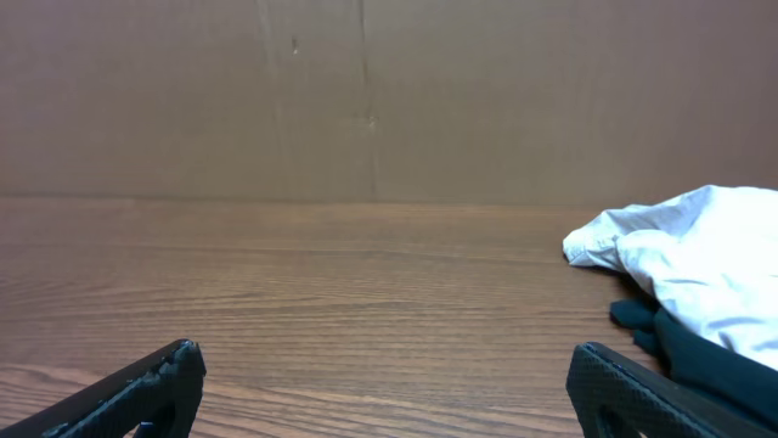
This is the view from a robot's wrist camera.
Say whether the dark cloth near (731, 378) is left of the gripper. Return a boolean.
False
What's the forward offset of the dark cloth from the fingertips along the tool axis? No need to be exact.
11 cm
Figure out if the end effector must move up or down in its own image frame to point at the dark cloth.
Down
